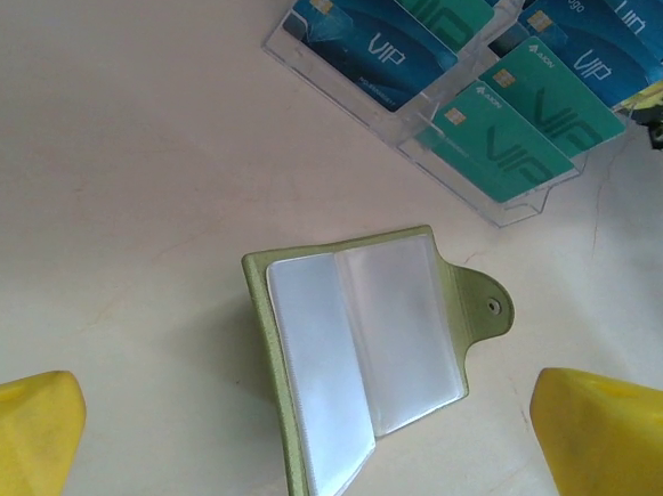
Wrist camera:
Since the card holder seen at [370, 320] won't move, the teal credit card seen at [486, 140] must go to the left in the image to meet it.
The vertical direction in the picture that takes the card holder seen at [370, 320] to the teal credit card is up.
